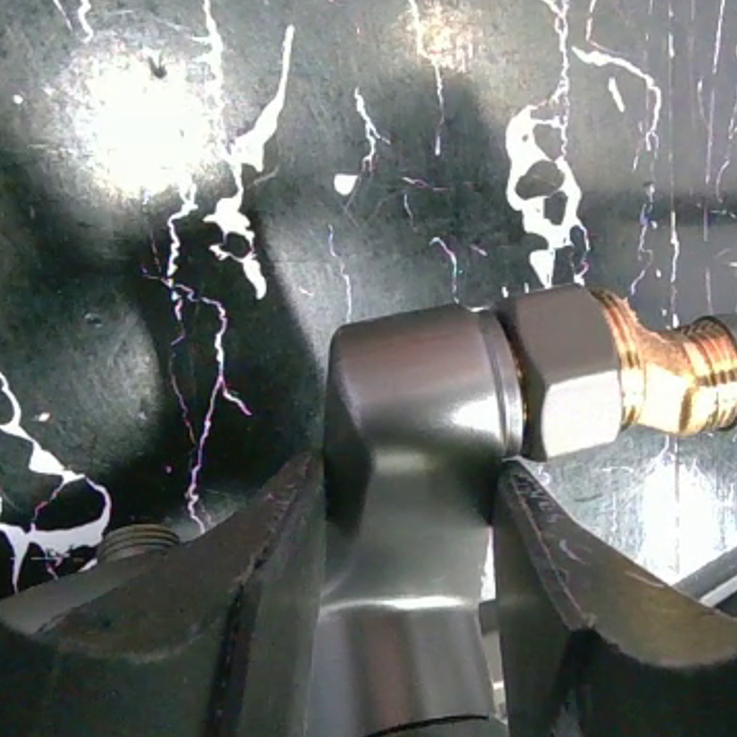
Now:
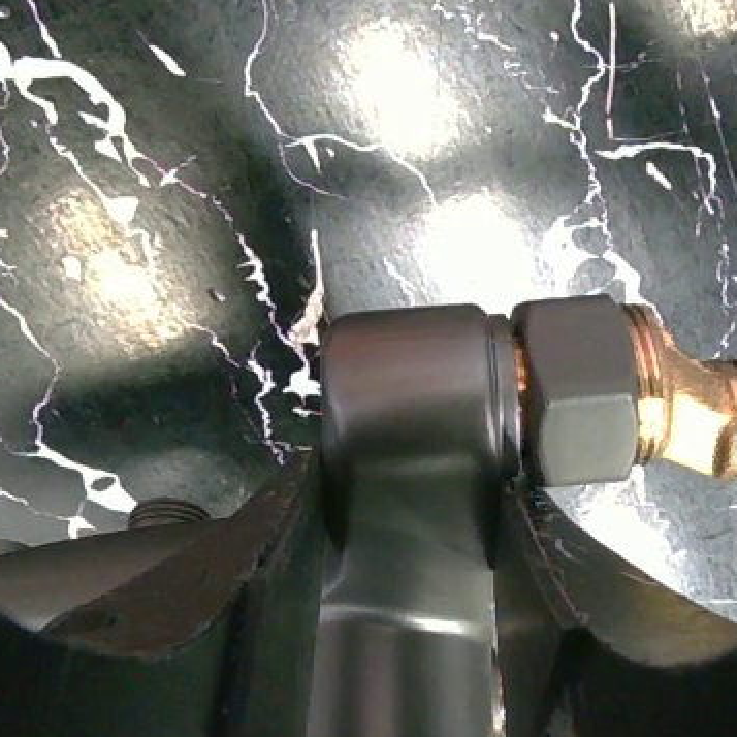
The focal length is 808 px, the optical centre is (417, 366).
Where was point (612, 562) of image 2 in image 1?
on the gripper
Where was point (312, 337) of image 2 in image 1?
[255, 160]
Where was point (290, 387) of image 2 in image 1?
[213, 216]
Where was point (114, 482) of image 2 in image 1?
out of view
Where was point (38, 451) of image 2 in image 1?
out of view
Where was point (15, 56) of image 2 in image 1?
out of view
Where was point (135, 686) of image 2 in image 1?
on the gripper
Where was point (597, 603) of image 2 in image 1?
on the gripper
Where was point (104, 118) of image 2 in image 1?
out of view
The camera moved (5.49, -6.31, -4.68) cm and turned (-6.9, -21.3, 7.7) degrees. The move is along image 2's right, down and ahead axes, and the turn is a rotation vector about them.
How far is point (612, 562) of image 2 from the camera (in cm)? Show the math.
In image 1: it moves with the camera, so can't triangulate
Estimated depth: about 9.3 cm
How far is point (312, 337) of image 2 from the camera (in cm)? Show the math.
In image 1: (255, 160)
Lens distortion: small
With the camera's turn undone = (255, 160) rotated by (6.9, 21.3, -7.7) degrees = (524, 59)
Shift in y = 59 - 337 = -278 px
Pixels from centre = 59 - 366 = -307 px
Depth = (focal length * move down - pixels from centre * move ahead) / shift = (808 * (-6.31) - (-307) * (-4.68)) / (-278) = (-5098.48 - 1436.76) / (-278) = -6535.24 / (-278) = 23.5 cm
